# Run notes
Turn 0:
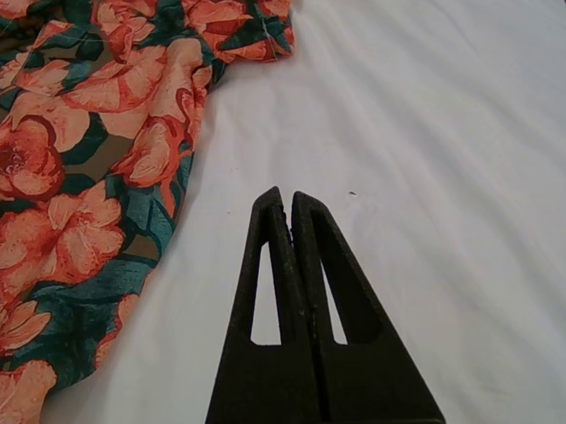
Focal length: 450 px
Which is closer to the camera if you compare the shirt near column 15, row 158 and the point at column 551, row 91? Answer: The shirt near column 15, row 158 sits closer.
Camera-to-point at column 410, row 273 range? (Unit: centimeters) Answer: 30.2 cm from the camera.
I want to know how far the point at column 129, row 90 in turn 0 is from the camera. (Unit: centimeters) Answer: Depth: 38.2 cm.
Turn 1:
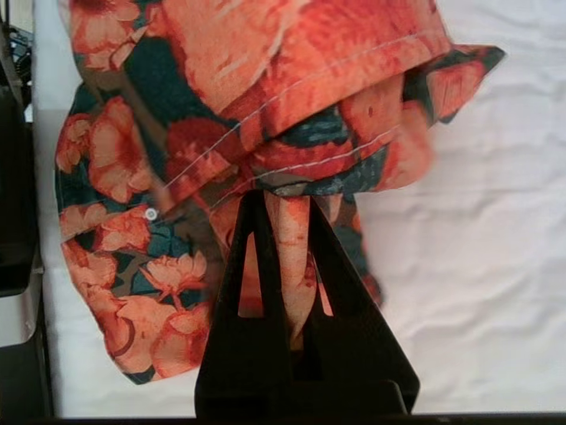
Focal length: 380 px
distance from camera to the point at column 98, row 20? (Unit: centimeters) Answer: That's 36.9 cm.
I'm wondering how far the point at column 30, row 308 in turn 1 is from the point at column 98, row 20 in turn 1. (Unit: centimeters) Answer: About 31.3 cm, straight-line.
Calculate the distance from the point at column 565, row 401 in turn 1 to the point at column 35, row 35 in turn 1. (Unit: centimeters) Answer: That's roughly 71.3 cm.
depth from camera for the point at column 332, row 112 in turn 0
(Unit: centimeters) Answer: That's 38.8 cm.
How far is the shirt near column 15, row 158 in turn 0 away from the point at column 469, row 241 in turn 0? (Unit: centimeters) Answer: Estimated: 34.9 cm.
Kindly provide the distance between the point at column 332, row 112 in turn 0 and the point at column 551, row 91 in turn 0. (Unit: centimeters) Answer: Just about 19.1 cm.
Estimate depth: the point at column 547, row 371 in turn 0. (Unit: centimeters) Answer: It's about 26.8 cm away.
